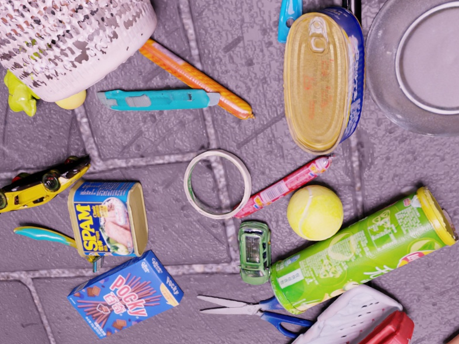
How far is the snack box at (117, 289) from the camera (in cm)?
77.5
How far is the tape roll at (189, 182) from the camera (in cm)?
66.2
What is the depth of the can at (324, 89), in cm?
55.9
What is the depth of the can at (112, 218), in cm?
70.6
